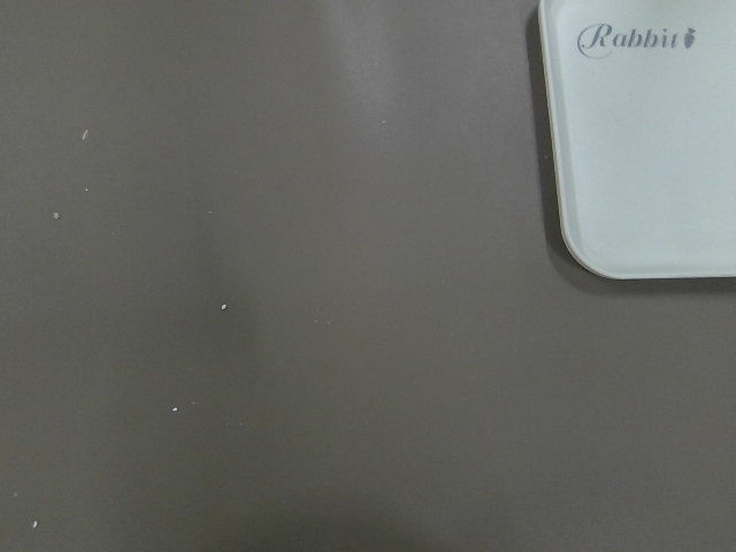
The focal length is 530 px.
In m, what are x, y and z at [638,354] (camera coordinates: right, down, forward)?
(0.167, 0.047, 0.330)

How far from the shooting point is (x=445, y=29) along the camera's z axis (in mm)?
370

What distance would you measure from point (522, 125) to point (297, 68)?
0.510 ft

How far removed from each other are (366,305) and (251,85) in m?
0.165

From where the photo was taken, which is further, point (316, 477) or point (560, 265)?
point (560, 265)

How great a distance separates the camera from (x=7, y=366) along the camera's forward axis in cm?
30.8

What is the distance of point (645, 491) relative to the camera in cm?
31.3

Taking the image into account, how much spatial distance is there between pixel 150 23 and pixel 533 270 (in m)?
0.302

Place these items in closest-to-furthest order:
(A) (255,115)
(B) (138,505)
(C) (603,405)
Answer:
(B) (138,505), (C) (603,405), (A) (255,115)

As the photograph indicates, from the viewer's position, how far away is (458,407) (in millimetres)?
317

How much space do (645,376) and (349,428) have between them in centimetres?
18.4

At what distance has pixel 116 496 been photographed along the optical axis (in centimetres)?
29.7

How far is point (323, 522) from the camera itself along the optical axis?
300 mm

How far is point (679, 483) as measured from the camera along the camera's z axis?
315 mm

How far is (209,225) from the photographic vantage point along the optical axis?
13.06 inches

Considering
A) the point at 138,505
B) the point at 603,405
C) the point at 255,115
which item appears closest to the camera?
the point at 138,505

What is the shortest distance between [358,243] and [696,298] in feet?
0.714

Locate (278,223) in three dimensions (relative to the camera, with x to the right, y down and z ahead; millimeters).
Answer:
(-56, -35, 335)

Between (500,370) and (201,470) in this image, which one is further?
(500,370)

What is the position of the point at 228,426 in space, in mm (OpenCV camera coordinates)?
(-81, 85, 308)

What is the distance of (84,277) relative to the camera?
32.1cm

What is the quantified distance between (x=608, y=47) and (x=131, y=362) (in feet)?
1.236

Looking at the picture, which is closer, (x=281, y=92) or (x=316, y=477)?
(x=316, y=477)
